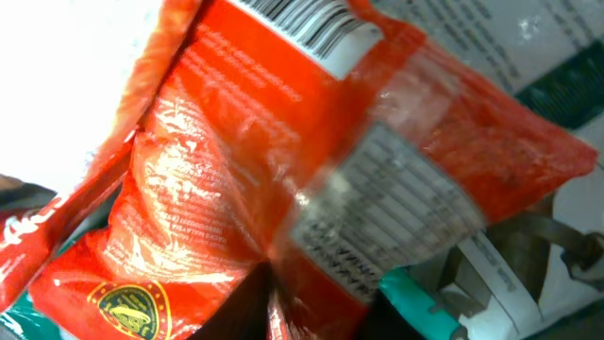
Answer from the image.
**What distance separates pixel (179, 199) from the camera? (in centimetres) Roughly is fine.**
Approximately 9 centimetres

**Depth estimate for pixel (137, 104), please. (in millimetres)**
Approximately 93 millimetres

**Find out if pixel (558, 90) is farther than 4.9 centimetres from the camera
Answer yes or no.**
Yes

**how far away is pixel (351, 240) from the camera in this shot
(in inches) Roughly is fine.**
Approximately 3 inches

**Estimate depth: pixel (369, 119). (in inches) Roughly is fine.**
Approximately 3 inches

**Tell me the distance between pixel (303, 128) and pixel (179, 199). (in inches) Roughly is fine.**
Approximately 2 inches

